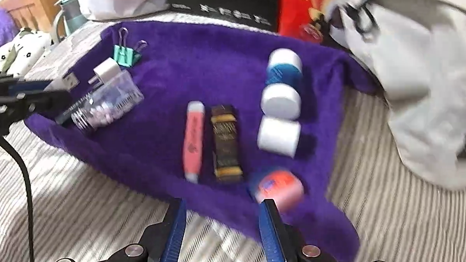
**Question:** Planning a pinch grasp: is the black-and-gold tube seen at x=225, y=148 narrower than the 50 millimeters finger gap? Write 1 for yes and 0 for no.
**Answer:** 1

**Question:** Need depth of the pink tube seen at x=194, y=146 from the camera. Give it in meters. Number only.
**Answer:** 0.209

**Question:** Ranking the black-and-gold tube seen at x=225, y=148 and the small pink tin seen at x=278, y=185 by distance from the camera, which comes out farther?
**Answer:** black-and-gold tube

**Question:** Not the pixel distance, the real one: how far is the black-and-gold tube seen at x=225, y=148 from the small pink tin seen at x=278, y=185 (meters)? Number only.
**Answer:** 0.062

